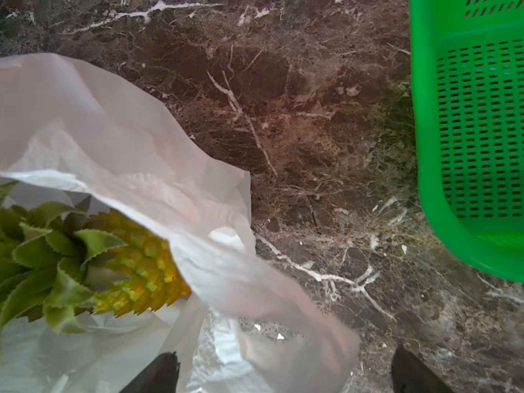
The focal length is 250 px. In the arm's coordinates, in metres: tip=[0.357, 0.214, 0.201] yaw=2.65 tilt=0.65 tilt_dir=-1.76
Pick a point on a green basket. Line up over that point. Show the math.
Green basket: at (523, 70)
Spot straight below the gripper: (317, 299)
Gap right in the picture: about 0.208 m
Gap up in the picture: about 0.219 m
Picture right, in the arm's axes = (cos(yaw), sin(yaw)) = (cos(2.65), sin(2.65)) = (-0.882, 0.472)
Picture up, in the arm's axes = (-sin(yaw), cos(yaw)) = (-0.472, -0.882)
Move = gap right * picture right + gap up * picture up = 0.208 * (-0.882, 0.472) + 0.219 * (-0.472, -0.882) = (-0.287, -0.095) m
New position = tip + move = (0.357, 0.214) + (-0.287, -0.095) = (0.070, 0.119) m
Length of the move = sqrt((-0.287)^2 + (-0.095)^2) = 0.302 m
Lined up before the move (within 0.02 m)? 0.302 >= 0.02, so no
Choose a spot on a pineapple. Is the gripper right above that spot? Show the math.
Pineapple: at (54, 271)
Spot straight below the gripper: (317, 299)
Gap right in the picture: about -0.158 m
Gap up in the picture: about 0.031 m
Picture right, in the arm's axes = (cos(yaw), sin(yaw)) = (cos(2.65), sin(2.65)) = (-0.882, 0.472)
Picture up, in the arm's axes = (-sin(yaw), cos(yaw)) = (-0.472, -0.882)
Move = gap right * picture right + gap up * picture up = -0.158 * (-0.882, 0.472) + 0.031 * (-0.472, -0.882) = (0.125, -0.102) m
New position = tip + move = (0.357, 0.214) + (0.125, -0.102) = (0.482, 0.112) m
Length of the move = sqrt(0.125^2 + (-0.102)^2) = 0.161 m
Lined up (within 0.02 m)? 0.161 >= 0.02, so no
